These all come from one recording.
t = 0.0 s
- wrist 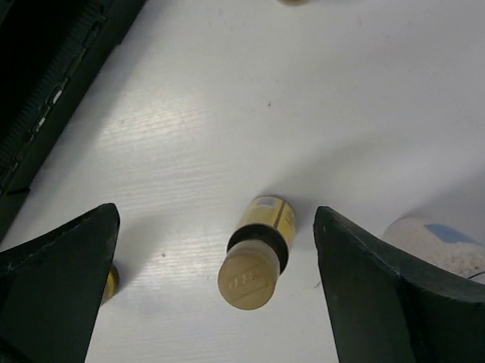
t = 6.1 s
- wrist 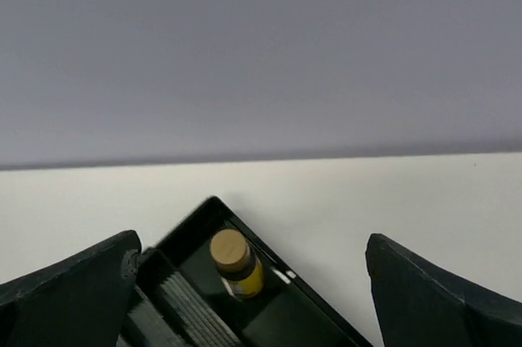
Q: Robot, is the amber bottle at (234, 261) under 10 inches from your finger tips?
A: Yep.
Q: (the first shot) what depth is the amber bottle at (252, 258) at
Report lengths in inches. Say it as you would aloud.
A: Seven inches.
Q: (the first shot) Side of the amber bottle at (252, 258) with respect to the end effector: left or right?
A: Right.
